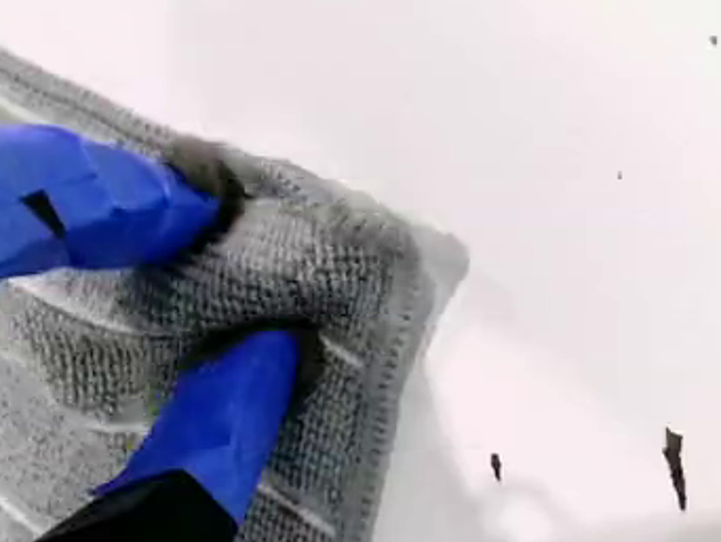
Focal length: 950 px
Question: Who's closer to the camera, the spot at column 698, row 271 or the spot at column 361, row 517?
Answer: the spot at column 698, row 271

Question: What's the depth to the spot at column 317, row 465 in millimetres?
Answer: around 127 mm

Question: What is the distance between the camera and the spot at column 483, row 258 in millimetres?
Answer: around 113 mm

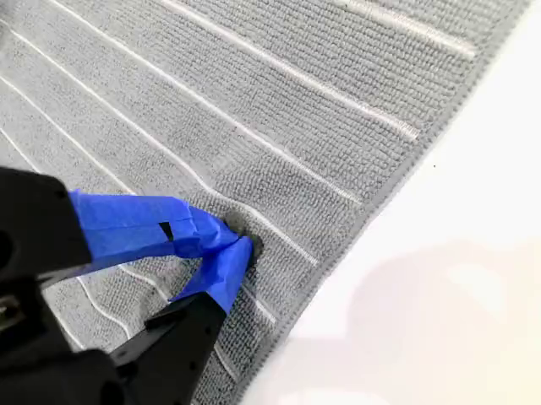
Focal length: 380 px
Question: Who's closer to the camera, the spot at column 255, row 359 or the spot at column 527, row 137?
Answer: the spot at column 527, row 137

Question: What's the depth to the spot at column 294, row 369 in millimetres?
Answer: around 128 mm

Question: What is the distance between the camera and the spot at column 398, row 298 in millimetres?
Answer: around 113 mm

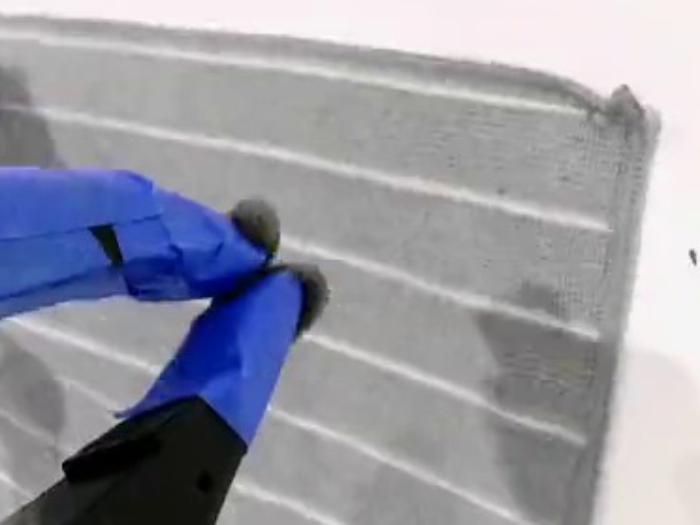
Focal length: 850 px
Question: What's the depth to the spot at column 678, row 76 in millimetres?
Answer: around 185 mm

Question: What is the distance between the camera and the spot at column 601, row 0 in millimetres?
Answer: around 191 mm

